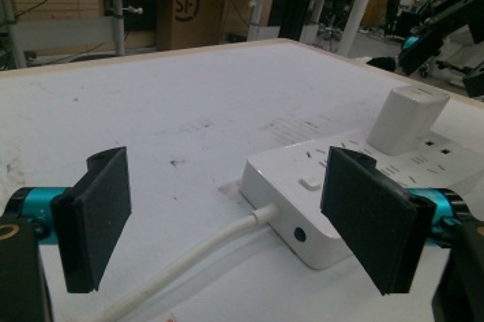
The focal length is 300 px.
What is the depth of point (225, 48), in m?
0.568
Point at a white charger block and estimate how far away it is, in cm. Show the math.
Location: (413, 105)
Edges: (390, 155), (423, 88)
Size in pixels = √((423 − 390)² + (155 − 88)²) = 75 px
Actual size ≈ 5.9 cm
Distance from the camera = focal length × actual size ÷ size in pixels = 300 × 5.9 ÷ 75 = 23.6 cm
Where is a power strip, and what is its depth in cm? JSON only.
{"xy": [284, 175], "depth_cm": 20.7}
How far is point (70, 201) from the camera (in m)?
0.070
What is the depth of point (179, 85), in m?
0.394
